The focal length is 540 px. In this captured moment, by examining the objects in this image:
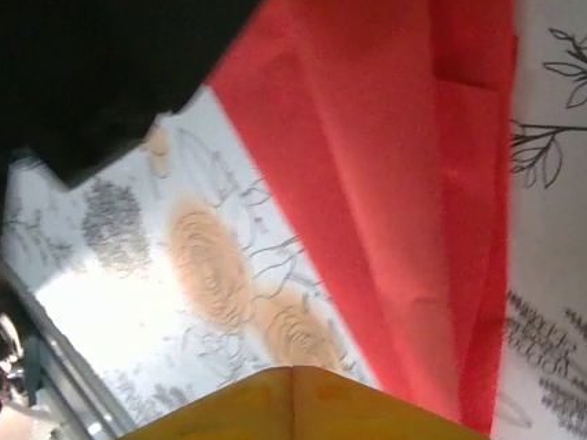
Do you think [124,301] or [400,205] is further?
[124,301]

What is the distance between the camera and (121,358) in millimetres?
238

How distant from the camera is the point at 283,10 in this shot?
0.109 meters

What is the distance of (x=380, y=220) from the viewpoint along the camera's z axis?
0.107 meters

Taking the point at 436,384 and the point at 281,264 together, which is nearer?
the point at 436,384

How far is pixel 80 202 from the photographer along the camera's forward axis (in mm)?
225

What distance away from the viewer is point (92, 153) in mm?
80

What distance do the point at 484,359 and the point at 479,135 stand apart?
1.69 inches

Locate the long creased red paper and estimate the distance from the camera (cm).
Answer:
(392, 136), 10.0 cm

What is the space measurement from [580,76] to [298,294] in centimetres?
8.3

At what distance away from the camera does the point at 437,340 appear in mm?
107

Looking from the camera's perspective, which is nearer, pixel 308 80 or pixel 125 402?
pixel 308 80

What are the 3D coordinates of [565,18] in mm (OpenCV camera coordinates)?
(40, -30, 78)

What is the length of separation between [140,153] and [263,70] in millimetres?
71

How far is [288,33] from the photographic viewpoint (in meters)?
0.112

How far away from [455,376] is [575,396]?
21mm

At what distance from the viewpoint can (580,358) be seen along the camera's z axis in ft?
0.300

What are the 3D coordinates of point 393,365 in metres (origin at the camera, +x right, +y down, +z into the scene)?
(0.022, 0.032, 0.121)
